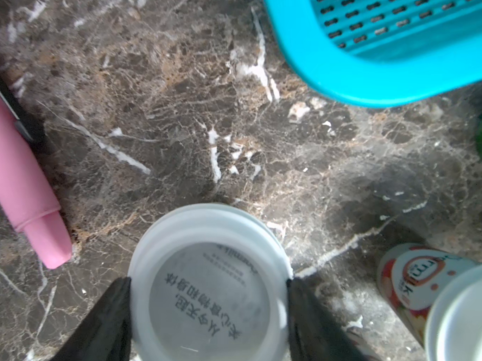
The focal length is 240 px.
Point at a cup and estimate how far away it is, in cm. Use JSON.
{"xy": [218, 320], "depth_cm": 9.5}
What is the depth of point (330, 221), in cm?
17.4
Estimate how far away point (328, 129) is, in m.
0.175
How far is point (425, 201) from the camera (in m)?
0.167
